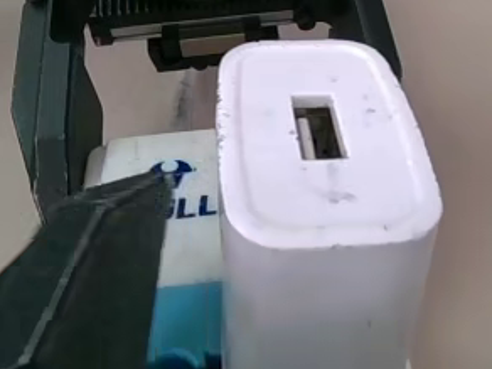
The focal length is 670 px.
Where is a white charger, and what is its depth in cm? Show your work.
Pixel: (329, 194)
Edges: (225, 258), (432, 252)
Size in the image = sqrt((432 - 225)^2 + (258 - 252)^2) = 207 px
True size ≈ 2.6 cm
Depth = focal length * true size / size in the image = 670 * 2.6 / 207 = 8.4 cm
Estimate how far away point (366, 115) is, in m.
0.098
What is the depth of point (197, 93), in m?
0.225
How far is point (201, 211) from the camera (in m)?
0.132
